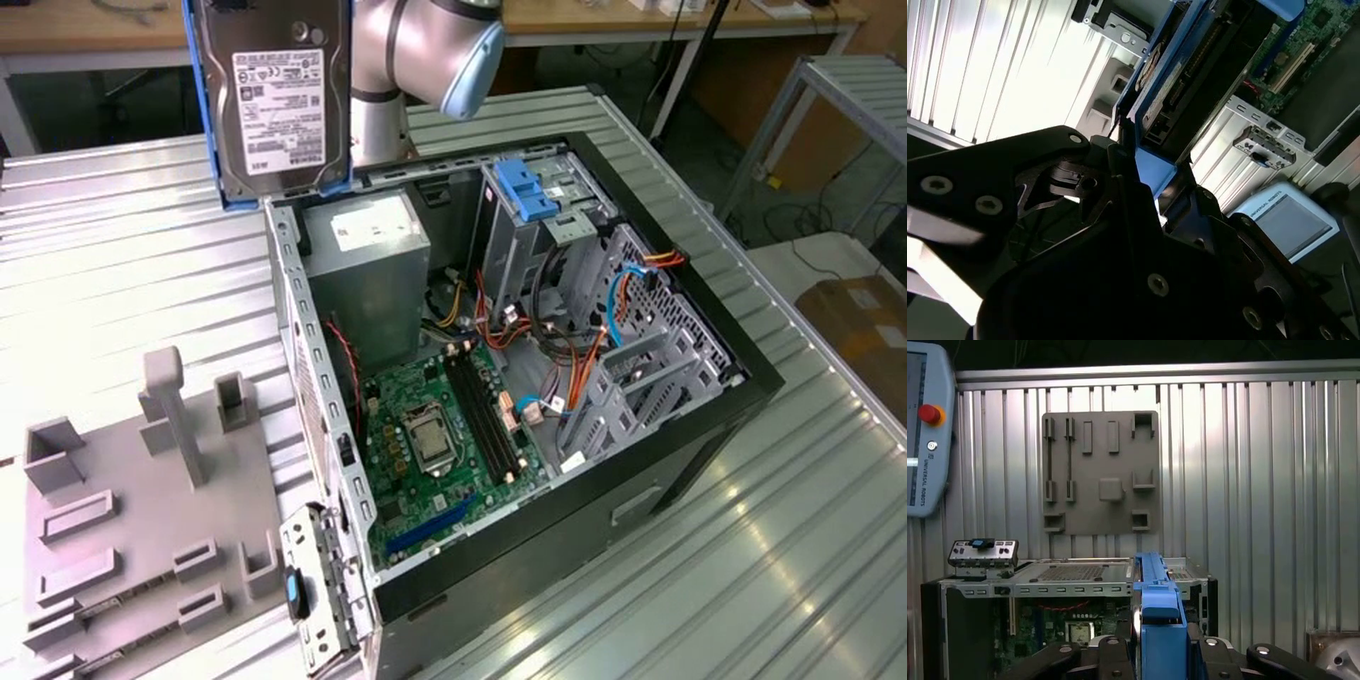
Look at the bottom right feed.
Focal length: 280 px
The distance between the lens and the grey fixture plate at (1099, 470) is 495 mm.
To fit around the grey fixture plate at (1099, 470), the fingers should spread 206 mm.
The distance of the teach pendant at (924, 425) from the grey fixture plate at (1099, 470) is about 305 mm.
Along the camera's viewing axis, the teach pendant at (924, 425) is 470 mm out.
